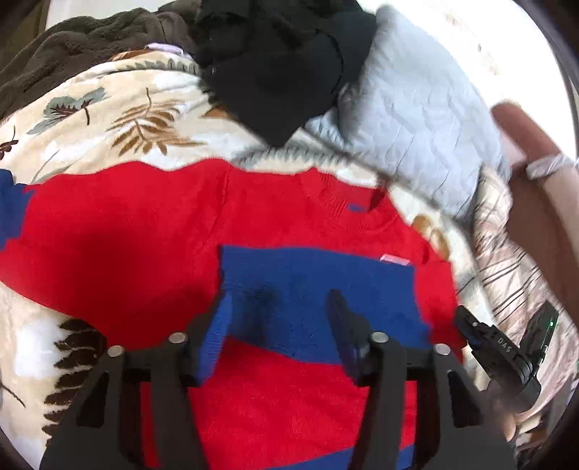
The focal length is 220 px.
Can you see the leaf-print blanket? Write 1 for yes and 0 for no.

1

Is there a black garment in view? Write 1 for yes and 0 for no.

1

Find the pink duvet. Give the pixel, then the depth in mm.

I can't tell, because I don't see any pink duvet.

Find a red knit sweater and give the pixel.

145,235

